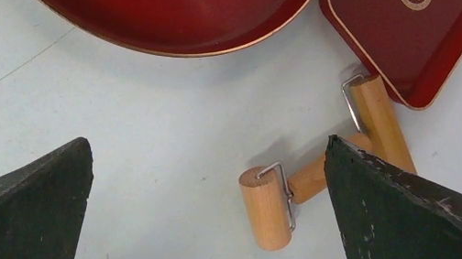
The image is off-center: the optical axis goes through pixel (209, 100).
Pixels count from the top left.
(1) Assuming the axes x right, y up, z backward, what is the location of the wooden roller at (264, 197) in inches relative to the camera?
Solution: (1.6, -2.8, -11.4)
